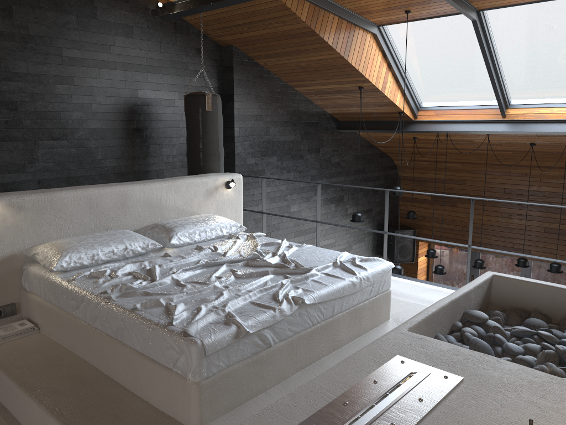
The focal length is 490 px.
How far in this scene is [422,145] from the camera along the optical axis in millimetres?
8599

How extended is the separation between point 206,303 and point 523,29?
16.6 feet

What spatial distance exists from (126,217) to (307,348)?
2.04m

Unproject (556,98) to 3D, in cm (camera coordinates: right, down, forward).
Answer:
(350, -145, 627)

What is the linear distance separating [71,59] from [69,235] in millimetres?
2259

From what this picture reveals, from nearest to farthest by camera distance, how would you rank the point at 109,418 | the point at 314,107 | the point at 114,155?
1. the point at 109,418
2. the point at 114,155
3. the point at 314,107

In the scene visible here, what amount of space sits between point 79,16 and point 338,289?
4.05m

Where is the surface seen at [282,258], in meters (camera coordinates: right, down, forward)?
(0.00, 0.34, 3.54)

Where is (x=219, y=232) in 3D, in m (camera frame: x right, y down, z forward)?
(-0.55, 0.18, 4.21)

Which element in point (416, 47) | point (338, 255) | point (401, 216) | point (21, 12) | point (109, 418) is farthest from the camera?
point (401, 216)

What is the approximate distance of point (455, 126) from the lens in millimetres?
7107

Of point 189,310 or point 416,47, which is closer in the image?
point 189,310

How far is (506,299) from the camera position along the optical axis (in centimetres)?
335

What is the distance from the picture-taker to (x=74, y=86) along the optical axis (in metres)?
5.10

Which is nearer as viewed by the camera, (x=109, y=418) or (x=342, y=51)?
(x=109, y=418)

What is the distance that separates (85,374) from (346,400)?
167 cm

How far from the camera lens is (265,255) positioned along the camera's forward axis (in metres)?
3.58

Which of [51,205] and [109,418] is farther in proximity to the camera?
[51,205]

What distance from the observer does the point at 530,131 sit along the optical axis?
21.0ft

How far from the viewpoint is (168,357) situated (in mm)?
2353

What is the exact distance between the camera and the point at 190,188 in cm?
453

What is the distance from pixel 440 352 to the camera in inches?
87.2

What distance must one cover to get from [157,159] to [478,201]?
614 cm
